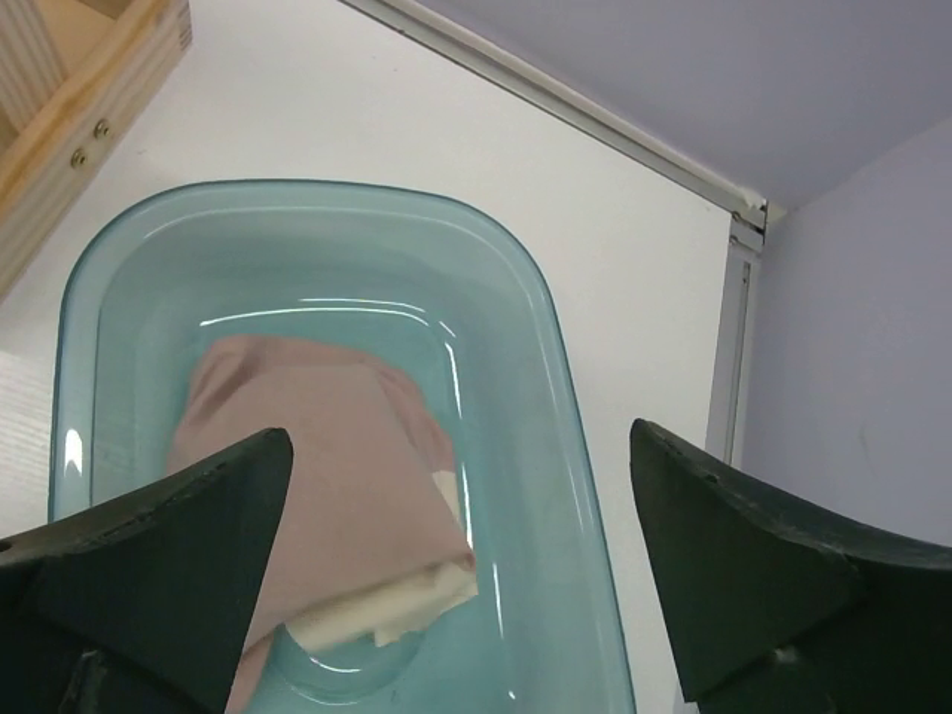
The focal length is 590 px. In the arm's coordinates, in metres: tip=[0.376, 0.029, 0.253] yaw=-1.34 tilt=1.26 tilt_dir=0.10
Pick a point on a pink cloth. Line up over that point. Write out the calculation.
Pink cloth: at (368, 519)
Going straight down, the gripper lands at: (348, 509)
Error right in the picture ≈ 0.009 m
Error up in the picture ≈ -0.005 m
Picture right, in the arm's axes = (cos(yaw), sin(yaw)) = (cos(-1.34), sin(-1.34)) = (0.229, -0.973)
Picture up, in the arm's axes = (-sin(yaw), cos(yaw)) = (0.973, 0.229)
Move = error right × picture right + error up × picture up = 0.009 × (0.229, -0.973) + (-0.005) × (0.973, 0.229) = (-0.003, -0.010) m
New position = tip + move = (0.376, 0.029) + (-0.003, -0.010) = (0.373, 0.019) m
Length of the move = √((-0.003)² + (-0.010)²) = 0.010 m
Lined up before the move (within 0.02 m)? 0.010 < 0.02, so yes
